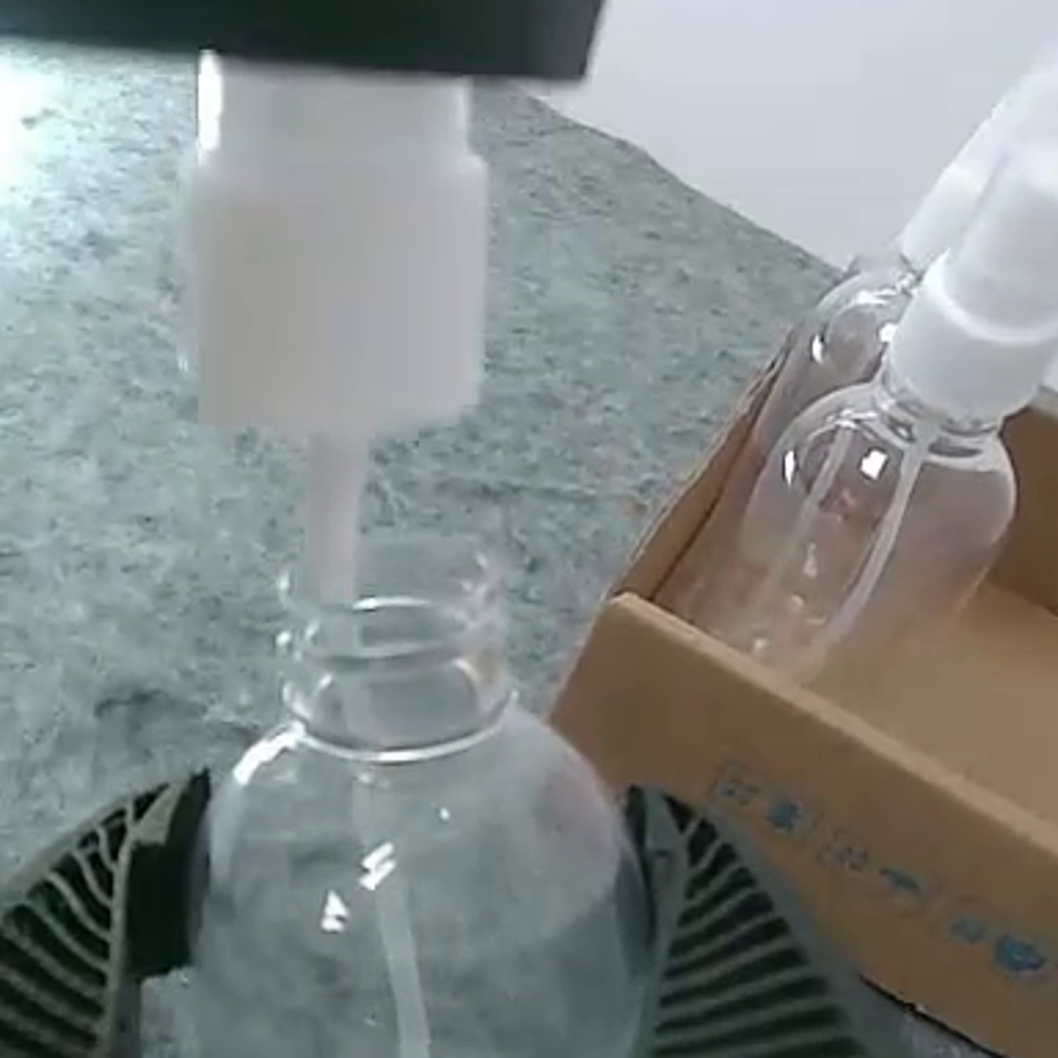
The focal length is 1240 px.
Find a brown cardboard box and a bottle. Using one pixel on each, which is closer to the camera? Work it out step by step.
Brown cardboard box: at (1026, 883), depth ≈ 21.6 cm
Bottle: at (420, 932), depth ≈ 11.4 cm
Comparison: 11.4 < 21.6
Answer: bottle
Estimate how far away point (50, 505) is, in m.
0.304
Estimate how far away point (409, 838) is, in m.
0.114
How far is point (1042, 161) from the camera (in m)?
0.176
